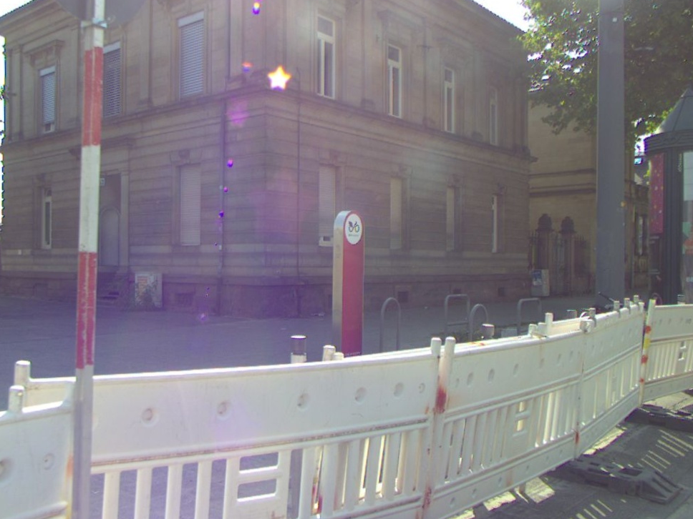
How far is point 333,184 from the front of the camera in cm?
1960

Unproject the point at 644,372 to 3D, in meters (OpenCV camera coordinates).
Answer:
(2.59, 0.97, 6.97)

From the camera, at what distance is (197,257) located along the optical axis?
18199 millimetres

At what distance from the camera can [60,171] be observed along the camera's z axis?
2187 cm

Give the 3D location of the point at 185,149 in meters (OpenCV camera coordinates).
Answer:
(-4.22, -2.79, 18.32)

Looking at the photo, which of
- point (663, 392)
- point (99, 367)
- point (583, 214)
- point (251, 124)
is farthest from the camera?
point (583, 214)

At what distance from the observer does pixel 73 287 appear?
70.2 ft

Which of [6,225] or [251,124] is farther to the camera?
[6,225]

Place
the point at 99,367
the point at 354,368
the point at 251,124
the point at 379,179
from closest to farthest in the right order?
the point at 99,367, the point at 354,368, the point at 251,124, the point at 379,179

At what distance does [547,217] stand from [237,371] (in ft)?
82.5

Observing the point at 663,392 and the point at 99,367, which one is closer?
the point at 663,392

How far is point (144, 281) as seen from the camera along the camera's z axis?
18776mm

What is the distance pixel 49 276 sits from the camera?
22.0 metres

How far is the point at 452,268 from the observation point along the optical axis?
24540 mm

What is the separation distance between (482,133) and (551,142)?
11.4m

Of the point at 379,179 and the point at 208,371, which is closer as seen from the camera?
the point at 208,371

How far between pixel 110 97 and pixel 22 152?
23.8m

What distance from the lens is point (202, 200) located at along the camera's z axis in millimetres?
18017

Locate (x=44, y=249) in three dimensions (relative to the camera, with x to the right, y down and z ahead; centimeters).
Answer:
(-1006, -34, 2253)

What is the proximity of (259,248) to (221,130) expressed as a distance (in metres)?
3.12

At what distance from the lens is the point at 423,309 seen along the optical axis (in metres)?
21.1

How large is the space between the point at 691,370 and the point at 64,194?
18.6 meters

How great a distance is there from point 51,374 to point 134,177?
12.5 m
